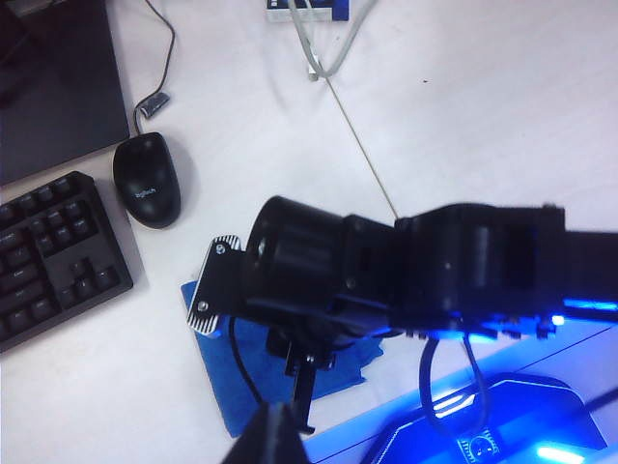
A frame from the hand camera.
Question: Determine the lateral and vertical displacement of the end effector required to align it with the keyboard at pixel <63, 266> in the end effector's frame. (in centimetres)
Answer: left: 25.1 cm, then down: 16.7 cm

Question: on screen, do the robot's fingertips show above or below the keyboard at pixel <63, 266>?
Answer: below

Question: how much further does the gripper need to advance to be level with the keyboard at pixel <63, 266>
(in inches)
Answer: 12.1 in

